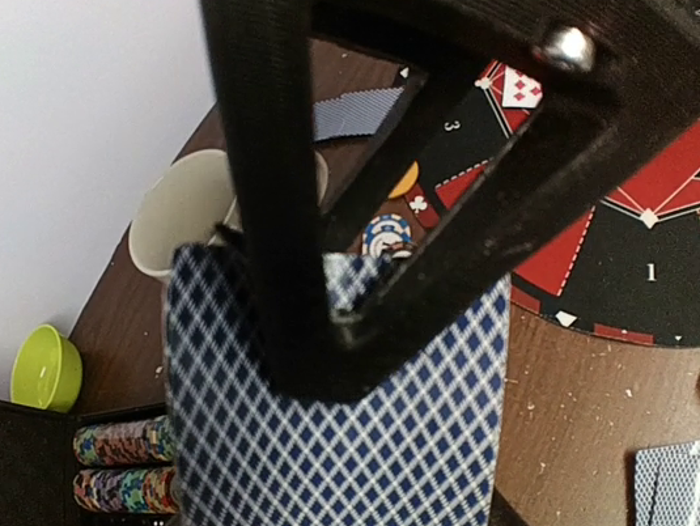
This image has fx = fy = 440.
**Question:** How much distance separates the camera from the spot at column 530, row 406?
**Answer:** It's about 26.6 cm away.

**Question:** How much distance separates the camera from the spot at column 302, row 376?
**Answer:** It's about 6.1 cm away.

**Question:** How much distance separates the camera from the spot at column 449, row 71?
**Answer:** It's about 9.9 cm away.

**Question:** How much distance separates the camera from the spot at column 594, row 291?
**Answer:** It's about 28.0 cm away.

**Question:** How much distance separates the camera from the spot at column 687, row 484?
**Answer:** It's about 19.9 cm away.

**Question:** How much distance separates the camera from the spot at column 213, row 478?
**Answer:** It's about 6.0 cm away.

